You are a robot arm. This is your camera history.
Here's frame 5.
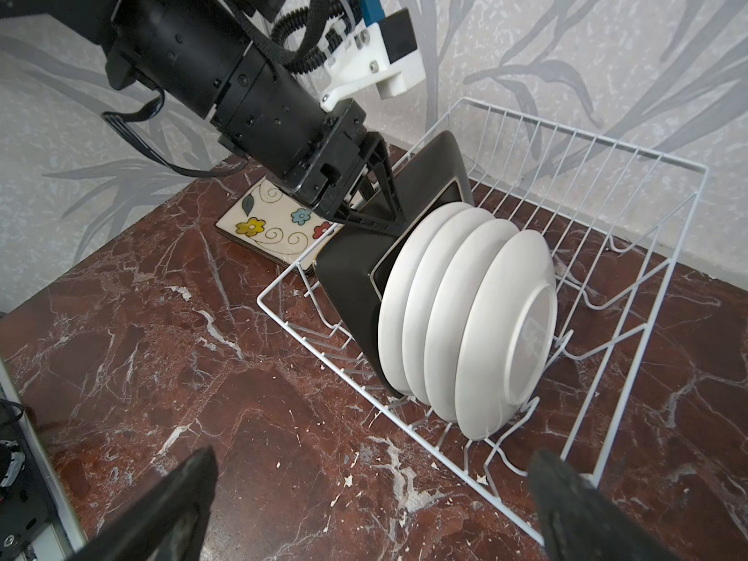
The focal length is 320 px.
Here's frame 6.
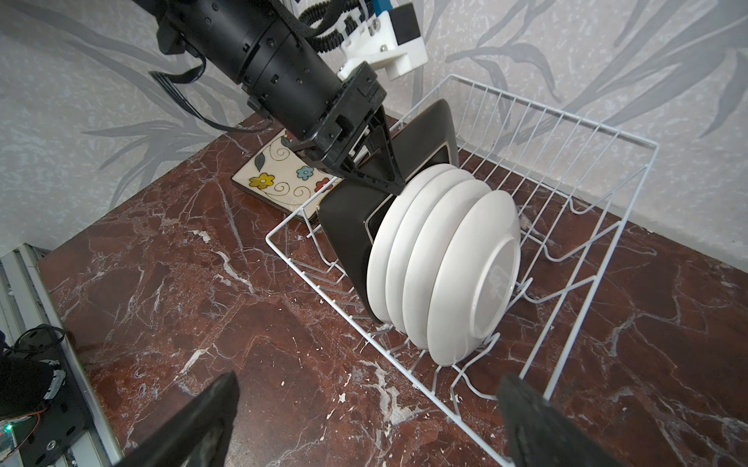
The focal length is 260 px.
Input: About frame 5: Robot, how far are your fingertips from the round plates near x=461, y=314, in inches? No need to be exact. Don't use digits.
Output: Seven inches
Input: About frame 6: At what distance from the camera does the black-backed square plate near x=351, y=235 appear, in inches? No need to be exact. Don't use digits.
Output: Ten inches
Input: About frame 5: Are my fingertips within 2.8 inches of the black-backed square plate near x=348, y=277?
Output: No
